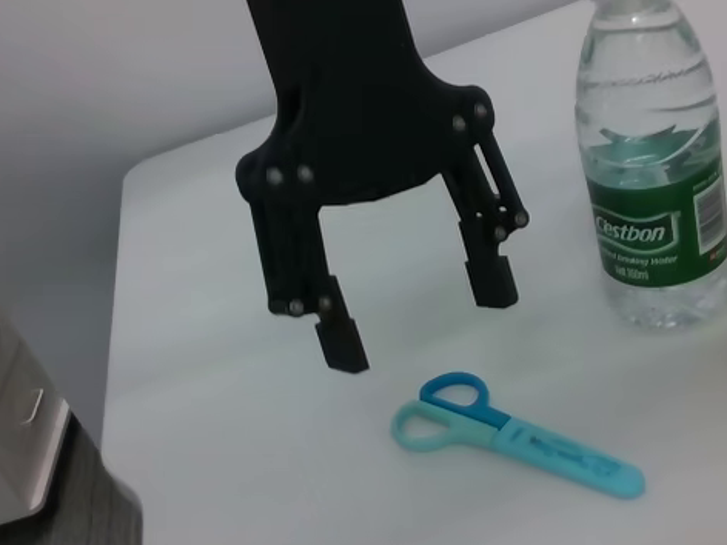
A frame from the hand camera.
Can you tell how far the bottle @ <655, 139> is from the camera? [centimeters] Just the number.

38.7

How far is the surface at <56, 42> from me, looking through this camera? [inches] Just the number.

30.1

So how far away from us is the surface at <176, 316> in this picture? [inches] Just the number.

23.1

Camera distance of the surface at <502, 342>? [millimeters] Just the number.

471

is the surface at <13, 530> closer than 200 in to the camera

yes

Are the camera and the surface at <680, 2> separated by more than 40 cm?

yes

